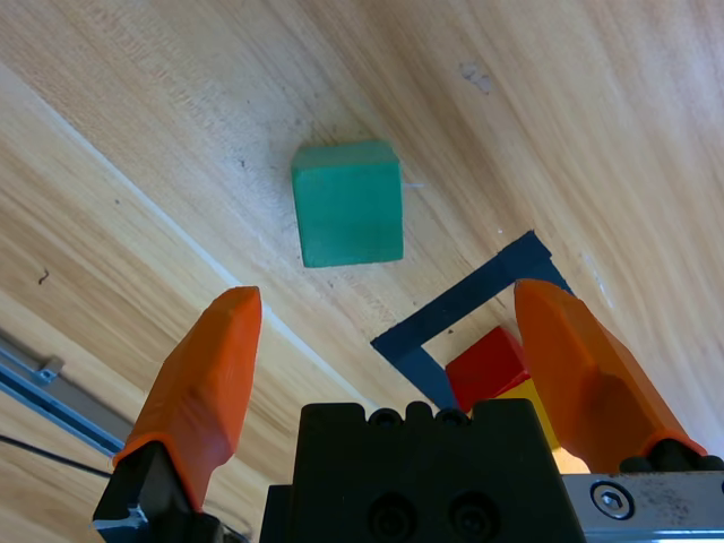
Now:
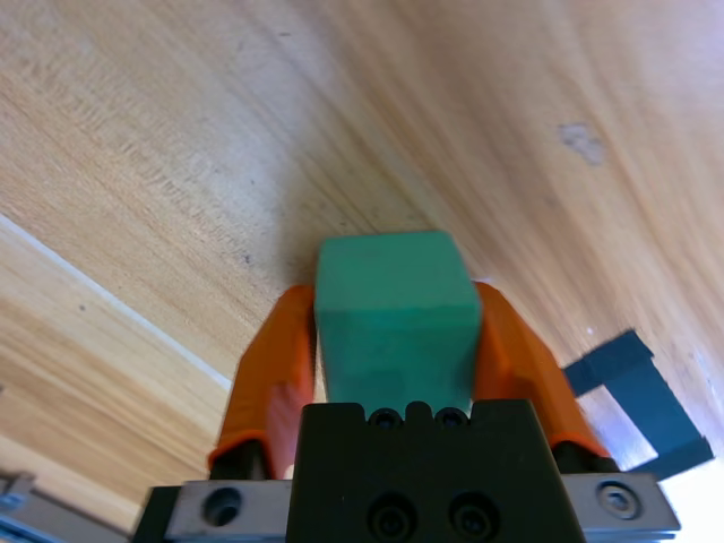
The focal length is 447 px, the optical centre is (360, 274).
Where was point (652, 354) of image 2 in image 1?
[550, 254]
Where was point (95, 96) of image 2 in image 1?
[143, 36]
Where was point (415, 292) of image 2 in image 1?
[357, 162]
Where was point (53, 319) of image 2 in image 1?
[94, 211]
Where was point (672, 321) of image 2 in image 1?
[561, 224]
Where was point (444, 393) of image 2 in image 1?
[378, 238]
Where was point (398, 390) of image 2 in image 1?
[347, 235]
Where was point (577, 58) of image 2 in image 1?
[466, 17]
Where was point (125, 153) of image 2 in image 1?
[160, 77]
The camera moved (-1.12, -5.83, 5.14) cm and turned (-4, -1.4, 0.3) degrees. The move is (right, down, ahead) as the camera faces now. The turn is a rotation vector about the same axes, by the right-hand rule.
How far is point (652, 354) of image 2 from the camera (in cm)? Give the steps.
In image 1: (550, 254)
Lens distortion: small
Corrected for the turn = (550, 254) rotated by (4, 1.4, -0.3) degrees = (564, 221)
Disparity in y = 221 - 354 = -133 px
Pixels from centre = 221 - 274 = -53 px
Depth = (focal length * move down - pixels from centre * move ahead) / disparity = (447 * (-5.83) - (-53) * 5.14) / (-133) = (-2606.01 - (-272.42)) / (-133) = -2333.59 / (-133) = 17.5 cm
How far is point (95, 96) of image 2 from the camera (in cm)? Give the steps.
In image 1: (143, 36)
Lens distortion: small
Corrected for the turn = (143, 36) rotated by (4, 1.4, -0.3) degrees = (146, -1)
Disparity in y = -1 - 96 = -97 px
Pixels from centre = -1 - 274 = -275 px
Depth = (focal length * move down - pixels from centre * move ahead) / disparity = (447 * (-5.83) - (-275) * 5.14) / (-97) = (-2606.01 - (-1413.5)) / (-97) = -1192.51 / (-97) = 12.3 cm
